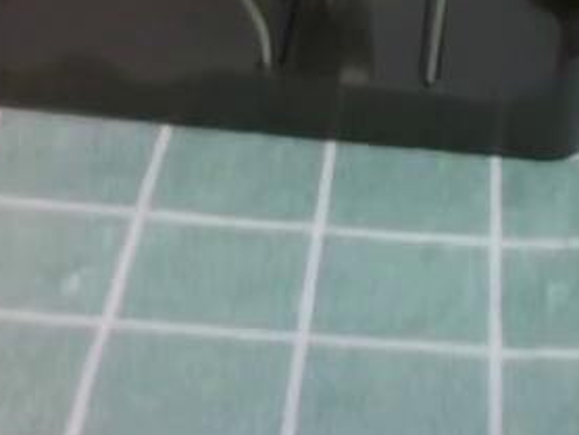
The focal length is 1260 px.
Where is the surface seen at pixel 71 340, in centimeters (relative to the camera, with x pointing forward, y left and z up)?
(31.3, 5.2, -3.0)

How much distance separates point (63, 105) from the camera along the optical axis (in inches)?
14.72

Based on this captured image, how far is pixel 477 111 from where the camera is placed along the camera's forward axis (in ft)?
1.16

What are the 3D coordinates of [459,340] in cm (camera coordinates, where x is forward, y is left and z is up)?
(31.3, -4.2, -3.1)

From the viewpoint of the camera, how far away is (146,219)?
34.4 centimetres

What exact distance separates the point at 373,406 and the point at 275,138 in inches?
3.98

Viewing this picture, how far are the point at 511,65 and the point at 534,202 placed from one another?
0.208 ft

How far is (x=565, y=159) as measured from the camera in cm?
36.3

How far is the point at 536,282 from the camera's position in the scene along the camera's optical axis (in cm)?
32.7

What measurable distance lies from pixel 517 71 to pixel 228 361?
0.477ft

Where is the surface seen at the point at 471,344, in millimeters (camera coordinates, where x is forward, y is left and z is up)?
(312, -45, -32)

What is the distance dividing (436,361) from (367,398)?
0.069 feet

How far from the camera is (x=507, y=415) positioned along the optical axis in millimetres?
296

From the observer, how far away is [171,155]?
0.36 metres

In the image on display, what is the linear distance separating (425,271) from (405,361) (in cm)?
3.2

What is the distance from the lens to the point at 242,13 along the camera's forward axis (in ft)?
1.37

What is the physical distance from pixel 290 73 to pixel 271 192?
5.6 cm

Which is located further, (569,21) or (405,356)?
(569,21)

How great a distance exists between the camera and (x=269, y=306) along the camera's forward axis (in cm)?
32.1

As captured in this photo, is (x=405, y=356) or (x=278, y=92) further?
(x=278, y=92)
